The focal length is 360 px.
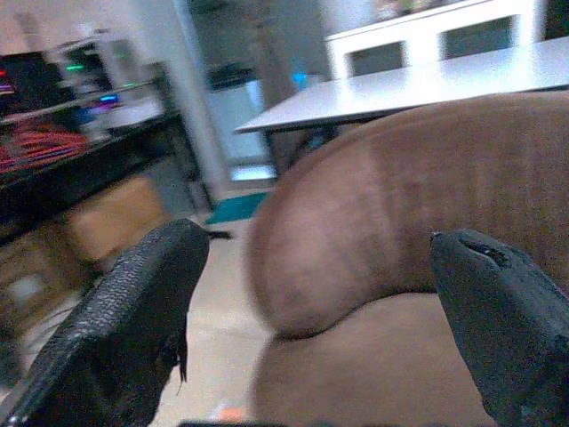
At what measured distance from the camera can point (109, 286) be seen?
6.6cm

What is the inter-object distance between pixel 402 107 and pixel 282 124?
1.041 ft

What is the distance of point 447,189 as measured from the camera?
27.25 inches

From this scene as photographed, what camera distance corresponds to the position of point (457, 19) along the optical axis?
1.201m

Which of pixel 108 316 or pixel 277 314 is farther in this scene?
pixel 277 314

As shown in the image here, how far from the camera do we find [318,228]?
70.7 centimetres

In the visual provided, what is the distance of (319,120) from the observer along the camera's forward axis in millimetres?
933

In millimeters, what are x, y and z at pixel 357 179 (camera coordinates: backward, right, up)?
(-737, 141, 71)

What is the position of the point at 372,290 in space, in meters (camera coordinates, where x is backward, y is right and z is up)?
(-0.771, 0.178, -0.163)

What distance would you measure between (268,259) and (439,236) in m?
0.590

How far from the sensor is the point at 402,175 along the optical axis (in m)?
0.724

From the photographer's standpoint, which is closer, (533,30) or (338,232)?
(338,232)

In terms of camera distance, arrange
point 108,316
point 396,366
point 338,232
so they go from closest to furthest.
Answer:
point 108,316
point 396,366
point 338,232

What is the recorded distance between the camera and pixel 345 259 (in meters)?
0.727

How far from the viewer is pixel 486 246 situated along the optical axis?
82 mm

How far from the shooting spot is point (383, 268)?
29.78 inches

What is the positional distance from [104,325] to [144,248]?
0.070 feet

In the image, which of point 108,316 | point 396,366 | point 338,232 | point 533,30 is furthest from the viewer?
point 533,30

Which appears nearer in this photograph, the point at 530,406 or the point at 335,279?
the point at 530,406

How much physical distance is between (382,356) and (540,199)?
38.3cm

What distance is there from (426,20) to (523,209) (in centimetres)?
90.1

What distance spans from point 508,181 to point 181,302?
70.5cm

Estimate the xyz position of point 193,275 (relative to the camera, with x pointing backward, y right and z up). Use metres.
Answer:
(-0.088, -0.023, -0.015)
